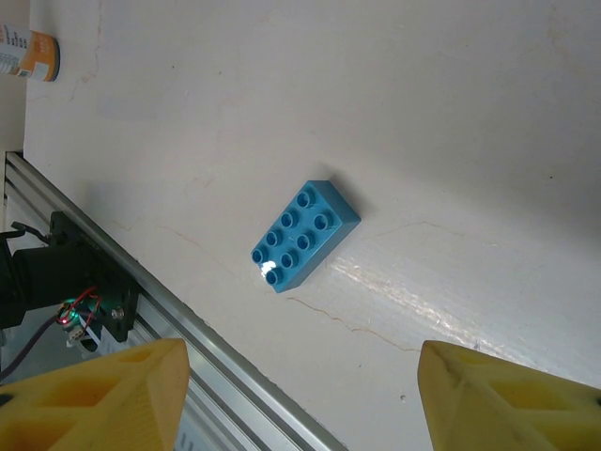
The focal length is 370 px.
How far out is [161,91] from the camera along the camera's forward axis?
1.009 feet

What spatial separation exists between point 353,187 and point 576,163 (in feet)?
0.323

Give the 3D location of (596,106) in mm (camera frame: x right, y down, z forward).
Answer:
(111, -44, 136)

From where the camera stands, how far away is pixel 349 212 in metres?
0.198

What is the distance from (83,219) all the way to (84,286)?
8.2 centimetres

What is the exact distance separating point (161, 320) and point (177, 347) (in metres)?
0.275

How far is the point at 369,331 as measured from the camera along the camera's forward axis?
0.203m

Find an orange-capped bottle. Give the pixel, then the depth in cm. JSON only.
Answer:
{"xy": [38, 55], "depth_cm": 40.9}

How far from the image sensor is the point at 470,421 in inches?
2.67

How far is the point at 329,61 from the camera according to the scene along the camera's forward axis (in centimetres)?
20.5

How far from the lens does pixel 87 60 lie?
38.5 cm

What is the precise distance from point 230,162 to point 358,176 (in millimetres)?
103

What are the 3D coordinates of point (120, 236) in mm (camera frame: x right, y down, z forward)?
(-180, 11, 371)

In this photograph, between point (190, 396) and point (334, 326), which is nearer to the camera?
point (334, 326)

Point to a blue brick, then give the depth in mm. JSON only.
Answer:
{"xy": [305, 236], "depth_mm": 196}

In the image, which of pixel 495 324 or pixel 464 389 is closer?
pixel 464 389

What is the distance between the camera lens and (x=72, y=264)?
1.236 ft

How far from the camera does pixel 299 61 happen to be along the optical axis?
0.218 m

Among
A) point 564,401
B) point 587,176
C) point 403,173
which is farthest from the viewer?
point 403,173
